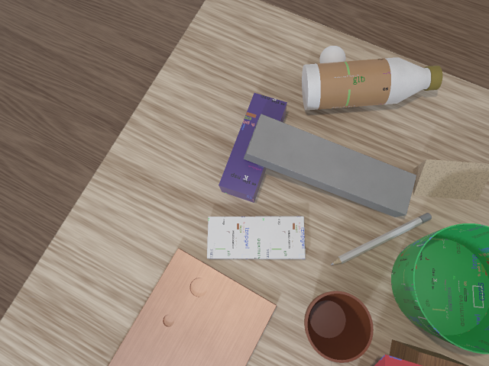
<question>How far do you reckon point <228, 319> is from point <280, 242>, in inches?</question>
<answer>about 4.2 inches</answer>
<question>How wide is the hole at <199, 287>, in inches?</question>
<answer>about 0.9 inches</answer>
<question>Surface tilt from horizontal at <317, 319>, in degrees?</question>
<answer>about 0°</answer>
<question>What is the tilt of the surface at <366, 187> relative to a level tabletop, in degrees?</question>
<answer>about 12°</answer>
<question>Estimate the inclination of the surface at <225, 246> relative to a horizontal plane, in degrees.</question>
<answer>about 0°</answer>
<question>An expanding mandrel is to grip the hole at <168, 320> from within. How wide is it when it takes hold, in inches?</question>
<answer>about 0.5 inches</answer>
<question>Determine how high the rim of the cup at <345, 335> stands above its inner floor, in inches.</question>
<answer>about 2.6 inches</answer>
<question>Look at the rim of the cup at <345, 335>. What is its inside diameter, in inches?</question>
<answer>about 2.4 inches</answer>
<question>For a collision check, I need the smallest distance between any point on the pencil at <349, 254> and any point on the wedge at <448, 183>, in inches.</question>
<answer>about 0.9 inches</answer>
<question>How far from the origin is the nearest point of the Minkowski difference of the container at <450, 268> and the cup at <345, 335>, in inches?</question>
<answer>about 1.8 inches</answer>
